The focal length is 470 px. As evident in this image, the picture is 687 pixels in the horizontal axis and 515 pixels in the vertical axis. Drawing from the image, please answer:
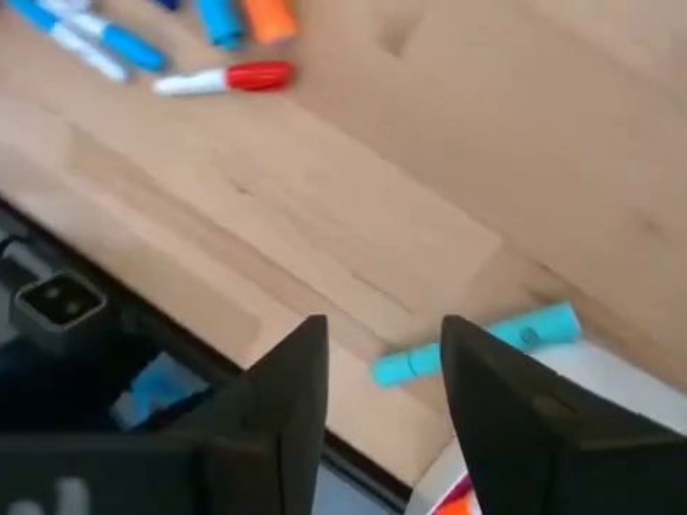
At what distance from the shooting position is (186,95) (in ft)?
0.892

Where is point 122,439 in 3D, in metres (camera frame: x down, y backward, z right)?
(0.013, -0.034, -0.016)

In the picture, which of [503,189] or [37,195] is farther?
[37,195]

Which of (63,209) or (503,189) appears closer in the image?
(503,189)

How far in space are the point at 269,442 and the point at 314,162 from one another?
223 millimetres

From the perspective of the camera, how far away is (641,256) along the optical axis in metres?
0.218

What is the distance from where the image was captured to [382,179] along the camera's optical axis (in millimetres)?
250

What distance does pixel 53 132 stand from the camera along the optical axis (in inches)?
12.53

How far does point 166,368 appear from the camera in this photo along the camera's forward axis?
34.9 centimetres

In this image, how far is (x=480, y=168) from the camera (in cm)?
23.0

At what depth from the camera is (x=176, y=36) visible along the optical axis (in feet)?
0.857

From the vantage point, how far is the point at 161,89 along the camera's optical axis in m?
0.270

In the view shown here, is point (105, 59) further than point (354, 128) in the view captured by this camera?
Yes

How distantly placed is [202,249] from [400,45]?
178mm

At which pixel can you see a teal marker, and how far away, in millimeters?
(536, 329), 235 millimeters

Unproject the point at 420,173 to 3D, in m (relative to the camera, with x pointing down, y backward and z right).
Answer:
(-0.044, -0.242, 0.040)

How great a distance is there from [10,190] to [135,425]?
206 millimetres

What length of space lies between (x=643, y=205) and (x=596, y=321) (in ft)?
0.208
